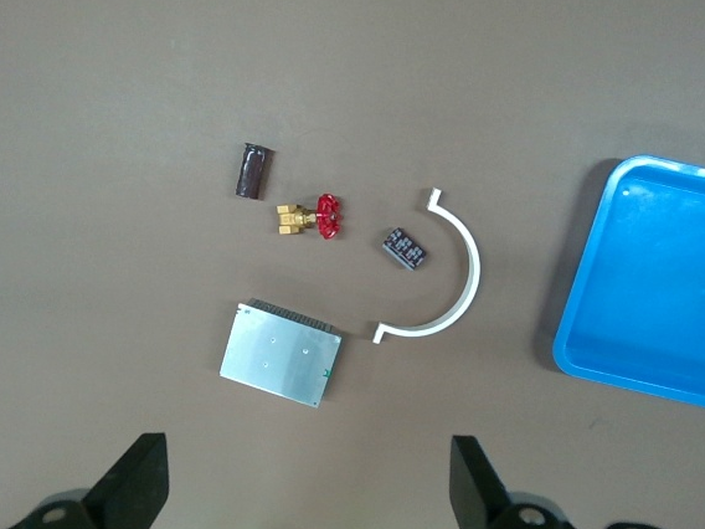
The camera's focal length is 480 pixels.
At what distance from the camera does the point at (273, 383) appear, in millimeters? roughly 586 millimeters
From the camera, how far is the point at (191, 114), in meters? roughly 0.575 meters
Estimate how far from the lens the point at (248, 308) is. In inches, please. roughly 22.5 inches
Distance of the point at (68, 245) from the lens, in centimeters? roughly 60.7 centimeters
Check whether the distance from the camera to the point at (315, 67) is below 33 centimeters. no
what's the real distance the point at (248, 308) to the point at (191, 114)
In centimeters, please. roughly 24.2 centimeters
